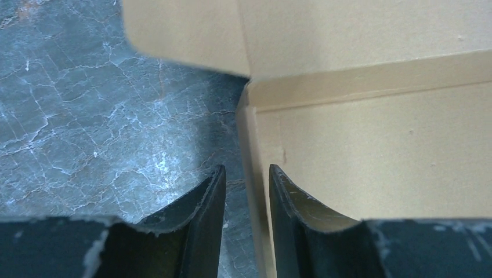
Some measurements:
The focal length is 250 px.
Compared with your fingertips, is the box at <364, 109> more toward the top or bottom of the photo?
top
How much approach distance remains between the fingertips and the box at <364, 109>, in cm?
6.9
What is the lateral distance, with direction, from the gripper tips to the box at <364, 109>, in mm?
right: 97
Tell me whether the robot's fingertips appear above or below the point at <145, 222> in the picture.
above
